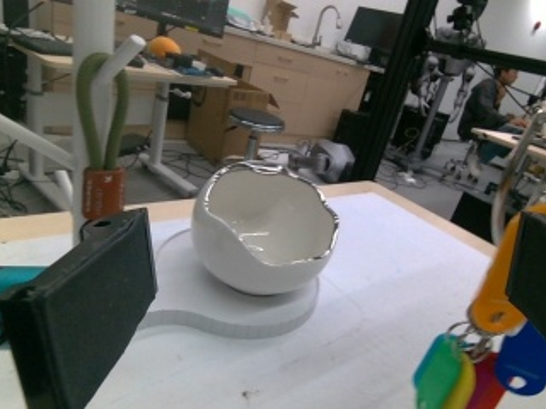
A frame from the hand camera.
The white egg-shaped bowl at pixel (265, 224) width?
around 4.8 in
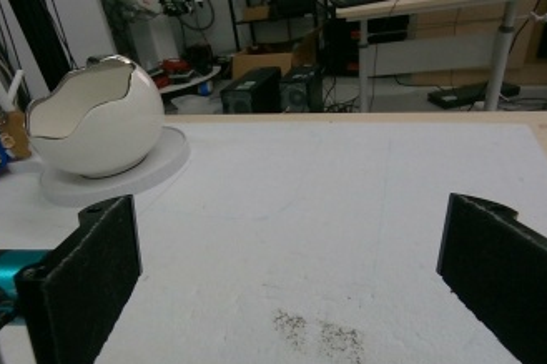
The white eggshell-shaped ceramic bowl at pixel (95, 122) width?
around 4.9 in
